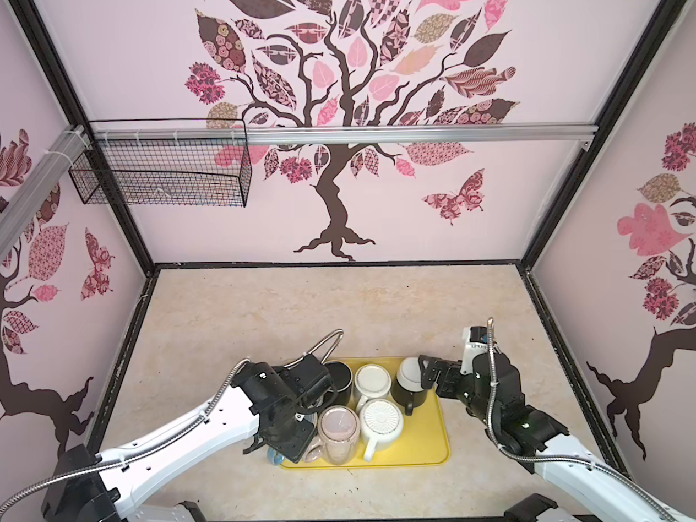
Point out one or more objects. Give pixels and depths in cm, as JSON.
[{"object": "black wire basket", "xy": [122, 161], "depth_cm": 96.6}]
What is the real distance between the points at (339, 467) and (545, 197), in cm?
92.5
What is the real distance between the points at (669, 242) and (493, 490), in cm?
60.1
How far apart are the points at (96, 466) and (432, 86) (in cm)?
93.2
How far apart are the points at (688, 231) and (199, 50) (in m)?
1.003
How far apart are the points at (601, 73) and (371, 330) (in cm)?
78.1
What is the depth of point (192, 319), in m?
1.106
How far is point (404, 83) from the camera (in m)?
0.878
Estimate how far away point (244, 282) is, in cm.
119.8
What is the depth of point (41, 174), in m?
0.771
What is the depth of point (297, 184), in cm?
107.5
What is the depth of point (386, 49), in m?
0.823
